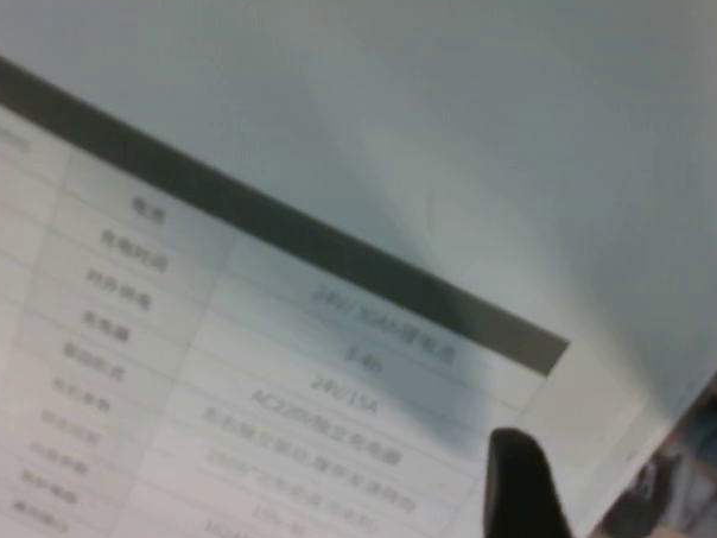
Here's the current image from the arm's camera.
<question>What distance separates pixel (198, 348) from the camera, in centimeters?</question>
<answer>13.9</answer>
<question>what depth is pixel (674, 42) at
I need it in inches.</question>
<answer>4.4</answer>
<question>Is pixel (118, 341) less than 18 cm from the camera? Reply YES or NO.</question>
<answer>YES</answer>
